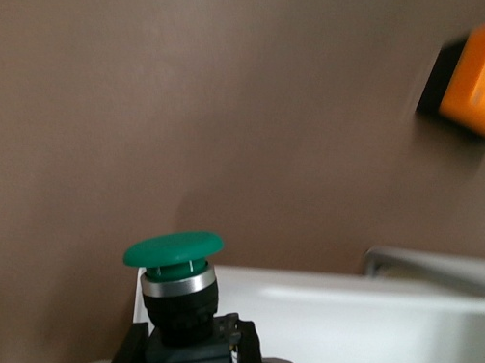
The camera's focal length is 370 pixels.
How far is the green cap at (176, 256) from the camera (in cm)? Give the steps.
True span ~ 3.6 cm
Edge pixels: (125, 263), (217, 251)
Span in pixels = sqrt((217 - 125)**2 + (263 - 251)**2) = 93 px
Depth = focal length * true span / span in pixels = 370 * 3.6 / 93 = 14.3 cm
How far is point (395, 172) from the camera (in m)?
0.359
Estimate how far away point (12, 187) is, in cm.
30.2
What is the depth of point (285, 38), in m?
0.328
